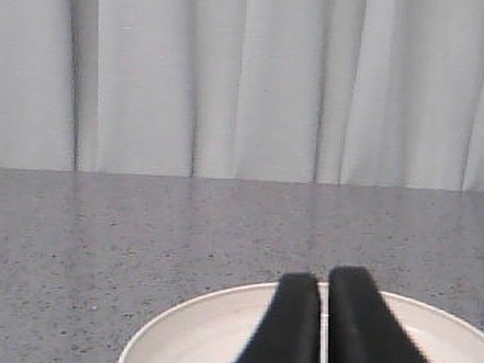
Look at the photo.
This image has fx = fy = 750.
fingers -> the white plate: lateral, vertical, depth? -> Approximately 2.7 inches to the left, 6.9 inches down and 8.4 inches forward.
